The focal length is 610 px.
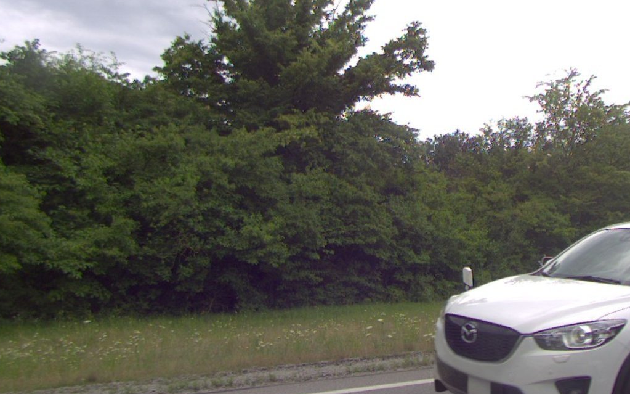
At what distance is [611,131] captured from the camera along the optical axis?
23202mm

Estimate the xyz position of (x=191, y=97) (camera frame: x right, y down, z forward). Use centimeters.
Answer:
(-384, -301, 2009)

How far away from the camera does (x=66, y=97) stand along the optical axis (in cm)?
1770

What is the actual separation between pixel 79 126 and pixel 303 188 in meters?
6.29

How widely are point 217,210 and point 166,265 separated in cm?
173

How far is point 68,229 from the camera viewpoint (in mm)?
15035

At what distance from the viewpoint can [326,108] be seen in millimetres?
20157

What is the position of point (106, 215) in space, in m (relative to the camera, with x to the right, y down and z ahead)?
(-5.22, 0.47, 16.15)

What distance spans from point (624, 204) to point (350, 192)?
56.0 ft

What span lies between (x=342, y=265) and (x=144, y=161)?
6.26 m

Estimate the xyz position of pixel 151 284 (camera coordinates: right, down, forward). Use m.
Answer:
(-3.95, 2.07, 15.33)

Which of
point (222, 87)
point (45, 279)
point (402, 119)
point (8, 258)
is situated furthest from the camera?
point (402, 119)

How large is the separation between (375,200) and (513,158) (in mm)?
9961

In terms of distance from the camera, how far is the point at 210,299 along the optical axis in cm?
1637

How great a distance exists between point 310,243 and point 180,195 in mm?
3636

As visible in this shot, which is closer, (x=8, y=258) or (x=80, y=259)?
(x=8, y=258)

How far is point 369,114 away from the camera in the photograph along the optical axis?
23.6 m

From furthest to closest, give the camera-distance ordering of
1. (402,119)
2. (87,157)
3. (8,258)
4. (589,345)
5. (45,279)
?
(402,119)
(87,157)
(45,279)
(8,258)
(589,345)

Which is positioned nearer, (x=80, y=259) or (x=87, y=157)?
(x=80, y=259)

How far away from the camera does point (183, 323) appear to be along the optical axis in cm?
1298

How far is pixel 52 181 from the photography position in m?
15.5

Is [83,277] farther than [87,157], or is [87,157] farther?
[87,157]

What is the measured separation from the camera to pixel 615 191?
2625 cm
